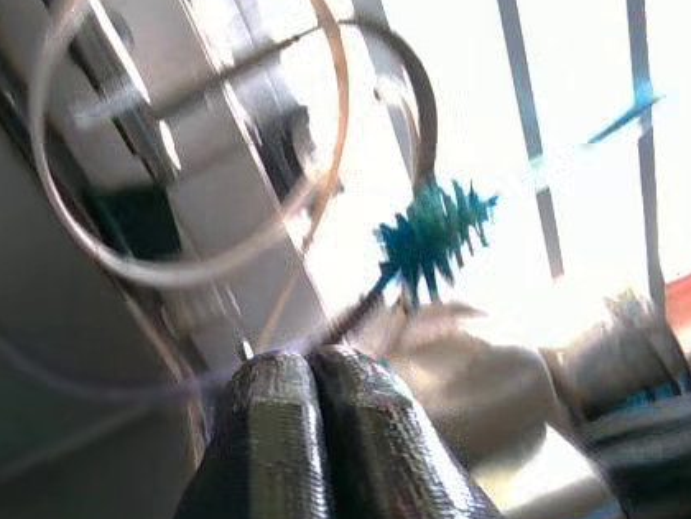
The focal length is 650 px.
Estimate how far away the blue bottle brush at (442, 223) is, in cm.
40.0
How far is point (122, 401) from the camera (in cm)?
55.2
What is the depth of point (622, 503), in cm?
44.0
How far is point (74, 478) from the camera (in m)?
0.520
